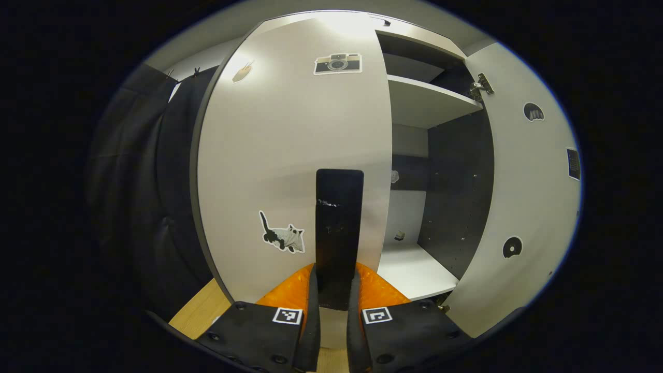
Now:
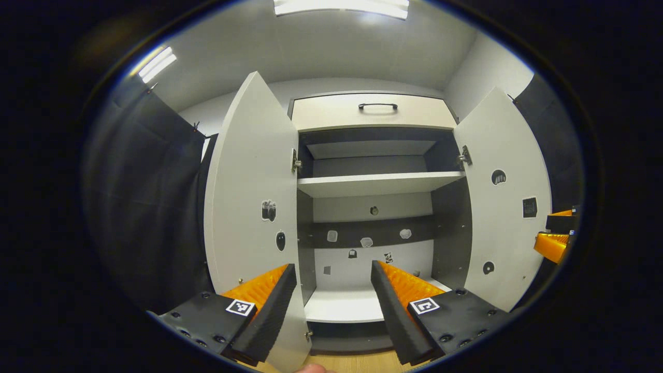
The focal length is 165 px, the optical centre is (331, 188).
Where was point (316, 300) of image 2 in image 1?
hidden
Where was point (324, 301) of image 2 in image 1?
hidden
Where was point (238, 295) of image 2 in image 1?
on the gripper
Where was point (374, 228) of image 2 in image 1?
hidden
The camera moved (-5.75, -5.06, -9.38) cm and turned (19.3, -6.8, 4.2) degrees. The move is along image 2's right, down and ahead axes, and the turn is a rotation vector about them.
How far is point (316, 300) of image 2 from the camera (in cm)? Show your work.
In image 1: hidden, so can't triangulate
Depth ≈ 48.9 cm
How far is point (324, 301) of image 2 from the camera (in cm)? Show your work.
In image 1: hidden, so can't triangulate
Depth ≈ 48.1 cm
